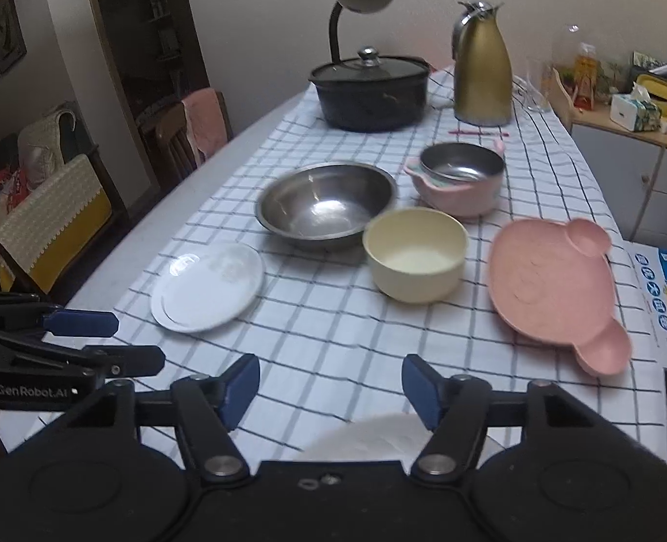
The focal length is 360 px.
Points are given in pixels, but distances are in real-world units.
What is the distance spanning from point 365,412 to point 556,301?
0.788 ft

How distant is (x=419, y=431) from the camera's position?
0.249 metres

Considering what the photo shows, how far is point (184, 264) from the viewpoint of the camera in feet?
1.521

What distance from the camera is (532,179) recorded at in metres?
0.529

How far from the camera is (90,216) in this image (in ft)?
5.473

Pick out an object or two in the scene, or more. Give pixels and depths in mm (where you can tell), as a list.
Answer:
- cream bowl (414, 251): 414 mm
- steel insert (459, 176)
- cabinet (651, 178)
- small white plate (207, 285): 433 mm
- steel bowl (324, 202): 524 mm
- pink bear-shaped plate (553, 285): 359 mm

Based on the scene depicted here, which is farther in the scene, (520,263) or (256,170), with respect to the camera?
(256,170)

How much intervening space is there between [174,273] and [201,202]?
0.192m

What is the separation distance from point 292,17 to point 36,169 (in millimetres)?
1574

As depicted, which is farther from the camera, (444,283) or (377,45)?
(377,45)

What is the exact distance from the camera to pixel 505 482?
1.87 inches

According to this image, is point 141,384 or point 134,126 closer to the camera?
point 141,384

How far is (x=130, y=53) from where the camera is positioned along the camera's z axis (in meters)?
2.436

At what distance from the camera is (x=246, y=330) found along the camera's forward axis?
14.96 inches

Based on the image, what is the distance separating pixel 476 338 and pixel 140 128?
11.175 feet

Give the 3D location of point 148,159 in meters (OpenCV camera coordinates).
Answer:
(-1.226, -0.744, 2.092)

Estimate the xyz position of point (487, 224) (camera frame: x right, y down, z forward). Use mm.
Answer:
(207, -64, 454)

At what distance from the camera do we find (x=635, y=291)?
1.087ft
